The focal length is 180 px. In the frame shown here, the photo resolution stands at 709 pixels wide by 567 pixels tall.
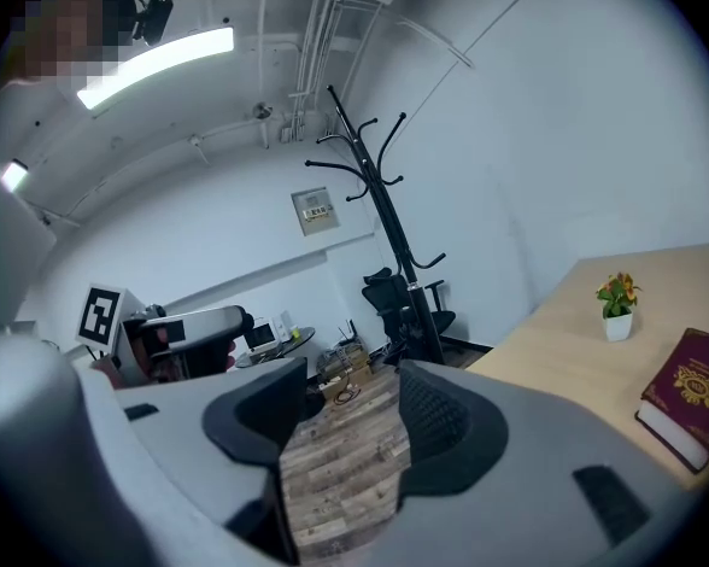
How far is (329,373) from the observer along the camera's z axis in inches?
70.45

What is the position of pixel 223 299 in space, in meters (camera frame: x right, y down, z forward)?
(-1.430, 0.191, 1.751)

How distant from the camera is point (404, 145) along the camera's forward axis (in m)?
1.363

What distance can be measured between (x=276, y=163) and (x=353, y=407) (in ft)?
9.201

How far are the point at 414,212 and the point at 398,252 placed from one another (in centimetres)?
125.3

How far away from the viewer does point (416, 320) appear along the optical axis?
0.617m

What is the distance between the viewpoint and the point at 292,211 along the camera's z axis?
1965 millimetres

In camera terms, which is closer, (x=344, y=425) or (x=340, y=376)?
(x=344, y=425)

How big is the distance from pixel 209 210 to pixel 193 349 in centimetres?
231.0

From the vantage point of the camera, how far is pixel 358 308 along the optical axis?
2.135 metres

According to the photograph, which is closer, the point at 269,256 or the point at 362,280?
the point at 269,256

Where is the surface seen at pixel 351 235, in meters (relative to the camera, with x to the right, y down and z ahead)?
(-0.037, -0.581, 2.169)

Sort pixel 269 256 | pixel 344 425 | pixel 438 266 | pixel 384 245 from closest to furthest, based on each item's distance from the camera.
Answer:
1. pixel 344 425
2. pixel 438 266
3. pixel 269 256
4. pixel 384 245

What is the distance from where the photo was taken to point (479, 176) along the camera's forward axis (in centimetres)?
94.1

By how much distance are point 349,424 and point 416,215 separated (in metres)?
1.913

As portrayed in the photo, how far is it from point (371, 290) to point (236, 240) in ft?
5.204

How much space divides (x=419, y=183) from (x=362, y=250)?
1022 mm

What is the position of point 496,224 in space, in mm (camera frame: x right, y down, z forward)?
(933, -375, 984)

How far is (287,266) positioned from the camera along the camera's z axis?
6.510ft

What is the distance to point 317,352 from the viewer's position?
2016 mm

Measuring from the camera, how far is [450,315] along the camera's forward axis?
1.432 metres

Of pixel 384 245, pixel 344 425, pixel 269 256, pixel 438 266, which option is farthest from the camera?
pixel 384 245
